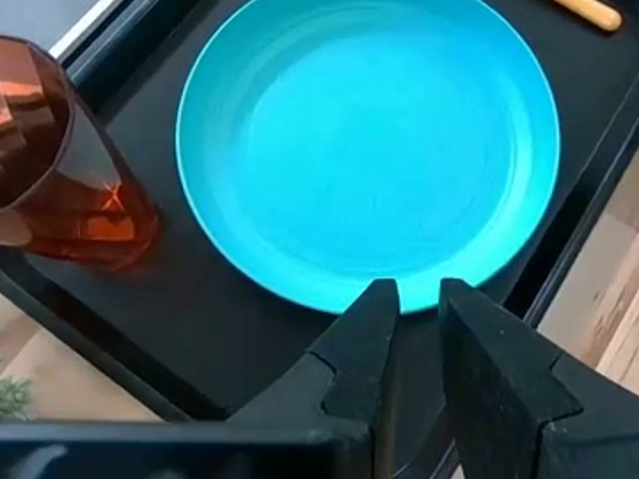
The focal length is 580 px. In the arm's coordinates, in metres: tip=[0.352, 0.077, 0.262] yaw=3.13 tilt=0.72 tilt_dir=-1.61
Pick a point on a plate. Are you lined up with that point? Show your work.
Plate: at (368, 141)
Spot straight below the gripper: (382, 393)
Gap right in the image ≈ -0.008 m
Gap up in the image ≈ 0.171 m
Image right, in the arm's axes = (cos(yaw), sin(yaw)) = (cos(3.13), sin(3.13)) = (-1.000, 0.012)
Image up, in the arm's axes = (-sin(yaw), cos(yaw)) = (-0.012, -1.000)
Move = gap right × image right + gap up × image up = -0.008 × (-1.000, 0.012) + 0.171 × (-0.012, -1.000) = (0.006, -0.171) m
Goal = tip + move = (0.352, 0.077) + (0.006, -0.171) = (0.358, -0.094) m
Length of the move = √(0.006² + (-0.171)²) = 0.171 m
Lined up (within 0.02 m)? 0.171 ≥ 0.02, so no
